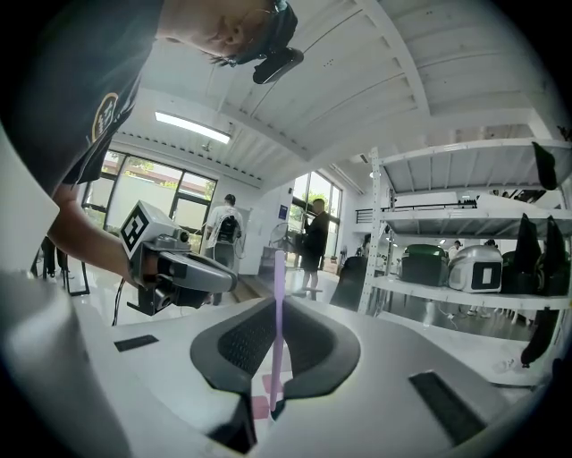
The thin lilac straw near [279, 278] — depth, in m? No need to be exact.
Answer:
Estimated at 0.11 m.
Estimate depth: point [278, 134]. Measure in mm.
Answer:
Looks like 1889 mm.
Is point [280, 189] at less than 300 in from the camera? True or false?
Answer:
True
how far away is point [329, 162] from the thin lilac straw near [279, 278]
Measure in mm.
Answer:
Roughly 2396 mm in a straight line.
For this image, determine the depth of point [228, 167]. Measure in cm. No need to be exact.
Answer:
316 cm from the camera.
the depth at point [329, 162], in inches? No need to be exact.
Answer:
It's 82 in away.
